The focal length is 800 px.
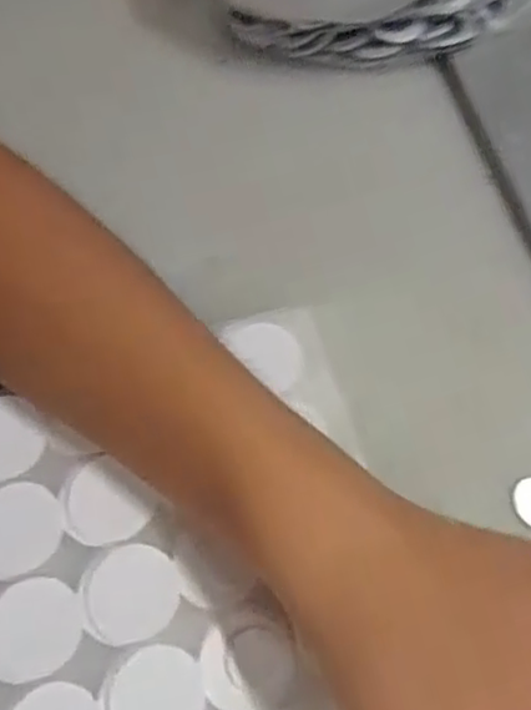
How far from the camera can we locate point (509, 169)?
12.77 inches

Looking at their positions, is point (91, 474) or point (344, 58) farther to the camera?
point (344, 58)

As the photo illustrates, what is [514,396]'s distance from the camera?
305 millimetres

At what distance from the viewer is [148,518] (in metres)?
0.260

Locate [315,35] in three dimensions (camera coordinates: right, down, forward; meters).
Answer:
(0.021, -0.137, 0.325)

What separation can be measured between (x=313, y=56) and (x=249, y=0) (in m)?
0.041

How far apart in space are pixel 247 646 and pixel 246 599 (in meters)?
0.013

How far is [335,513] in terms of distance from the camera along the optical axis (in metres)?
0.206

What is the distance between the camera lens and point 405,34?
0.329 meters

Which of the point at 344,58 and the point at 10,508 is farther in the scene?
the point at 344,58

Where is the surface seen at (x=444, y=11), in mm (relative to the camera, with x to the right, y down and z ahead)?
(77, -148, 324)

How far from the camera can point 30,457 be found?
0.874 feet

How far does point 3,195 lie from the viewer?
0.252m

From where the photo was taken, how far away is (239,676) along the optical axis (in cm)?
24.6

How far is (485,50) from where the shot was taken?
1.095ft

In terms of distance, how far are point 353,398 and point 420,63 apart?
0.152 m

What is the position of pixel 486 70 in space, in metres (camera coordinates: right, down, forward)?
(0.097, -0.125, 0.331)

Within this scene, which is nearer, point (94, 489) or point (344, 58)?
point (94, 489)

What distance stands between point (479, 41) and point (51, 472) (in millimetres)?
248

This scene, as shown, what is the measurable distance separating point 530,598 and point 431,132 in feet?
0.675

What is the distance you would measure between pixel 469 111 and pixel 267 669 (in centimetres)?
22.8
